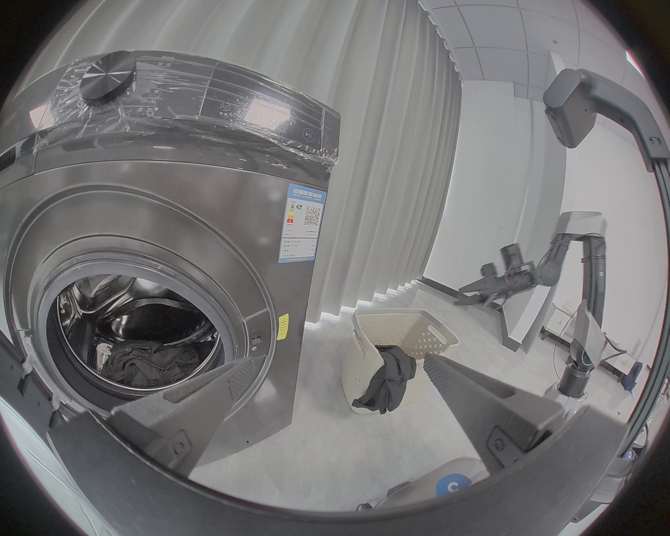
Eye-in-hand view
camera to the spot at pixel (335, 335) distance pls roughly 102.5 centimetres
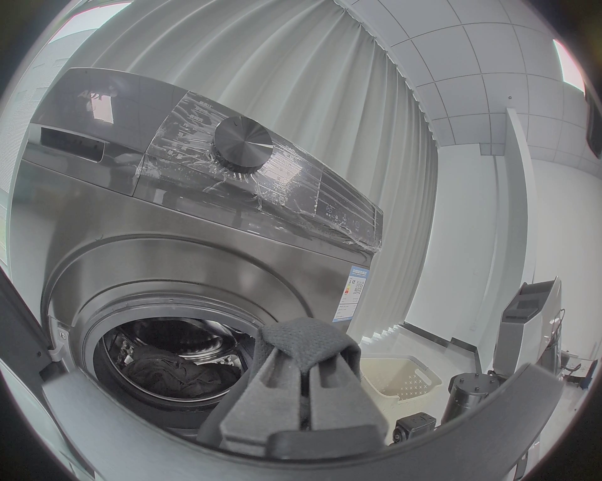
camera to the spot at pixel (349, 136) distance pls roughly 77.8 centimetres
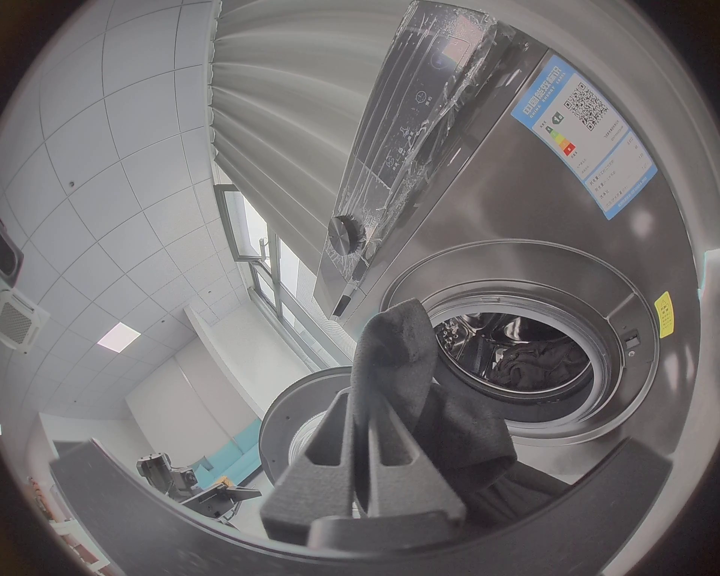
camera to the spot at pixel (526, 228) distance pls roughly 13.0 centimetres
